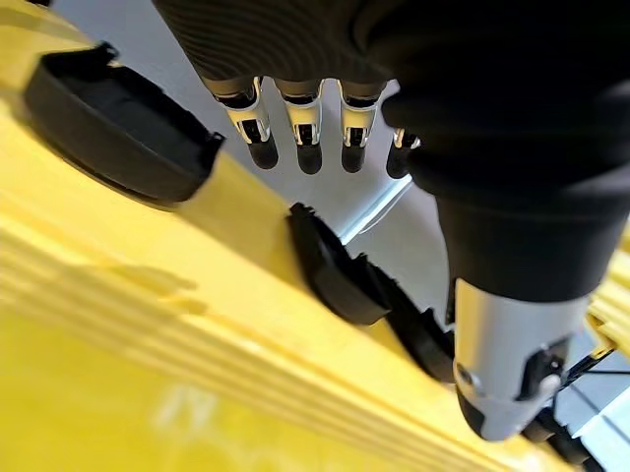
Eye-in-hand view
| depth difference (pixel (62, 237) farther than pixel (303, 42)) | 7 cm |
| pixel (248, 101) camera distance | 14 cm |
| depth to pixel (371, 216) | 108 cm |
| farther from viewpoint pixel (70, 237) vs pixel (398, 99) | pixel (70, 237) |
